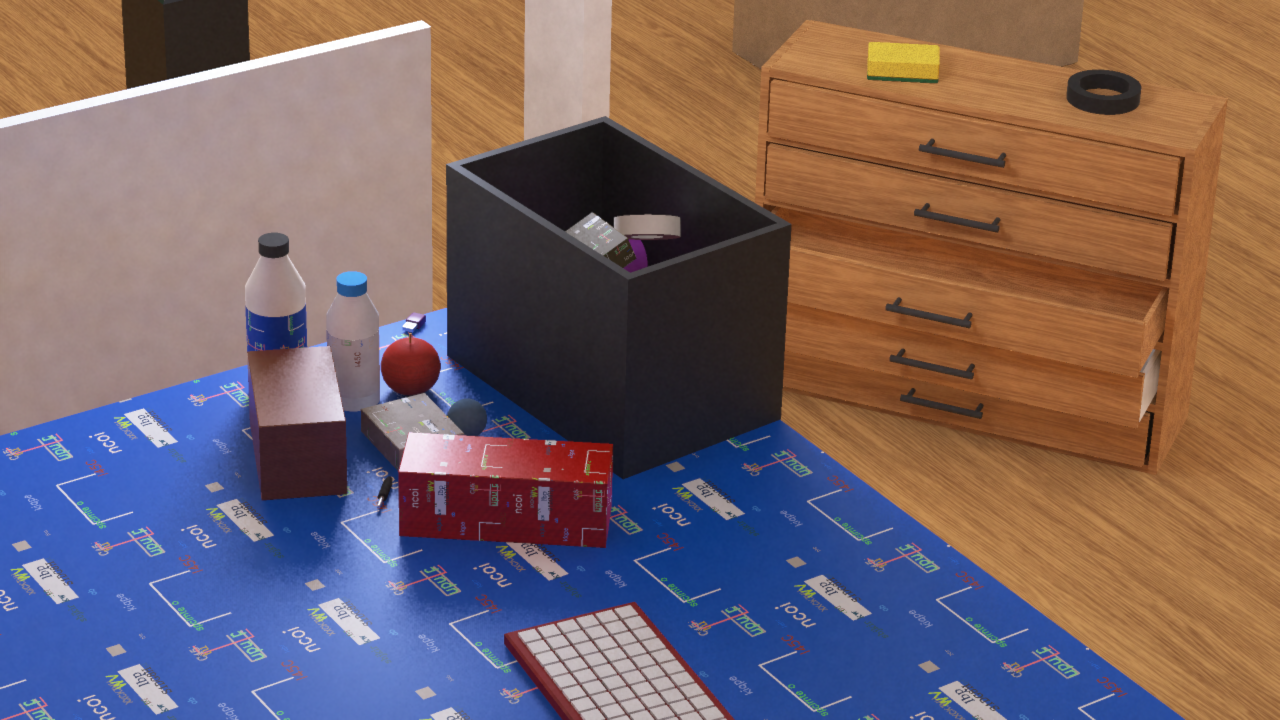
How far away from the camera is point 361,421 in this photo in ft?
10.492

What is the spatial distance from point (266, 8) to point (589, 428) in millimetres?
3403

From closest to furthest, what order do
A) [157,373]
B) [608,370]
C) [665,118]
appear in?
[608,370] → [157,373] → [665,118]

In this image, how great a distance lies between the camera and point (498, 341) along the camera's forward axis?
10.674 feet

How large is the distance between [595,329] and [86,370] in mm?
776

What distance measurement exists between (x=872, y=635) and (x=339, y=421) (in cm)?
54.9

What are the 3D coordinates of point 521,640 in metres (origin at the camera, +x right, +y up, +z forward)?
(-0.105, -0.249, 2.871)

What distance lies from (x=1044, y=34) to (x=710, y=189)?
308.6 centimetres

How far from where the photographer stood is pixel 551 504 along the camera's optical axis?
3011mm

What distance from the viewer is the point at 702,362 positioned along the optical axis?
3.142 meters

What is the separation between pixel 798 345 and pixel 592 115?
0.493 metres

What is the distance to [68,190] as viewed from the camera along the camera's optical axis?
3.504 m

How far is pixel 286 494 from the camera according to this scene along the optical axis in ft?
10.138

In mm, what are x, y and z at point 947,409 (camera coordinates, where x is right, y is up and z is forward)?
(473, -76, 4973)

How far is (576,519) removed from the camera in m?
3.018

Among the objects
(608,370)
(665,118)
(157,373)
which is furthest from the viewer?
(665,118)

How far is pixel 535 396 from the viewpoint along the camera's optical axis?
10.585 feet

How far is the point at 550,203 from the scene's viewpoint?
3333mm

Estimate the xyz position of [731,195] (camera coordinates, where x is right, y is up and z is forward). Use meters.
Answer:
(0.090, 0.162, 3.191)

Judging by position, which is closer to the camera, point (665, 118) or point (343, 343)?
point (343, 343)

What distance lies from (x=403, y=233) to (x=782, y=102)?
1.224 m

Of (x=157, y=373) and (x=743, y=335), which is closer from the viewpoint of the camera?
(x=743, y=335)

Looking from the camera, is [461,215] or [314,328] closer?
[461,215]
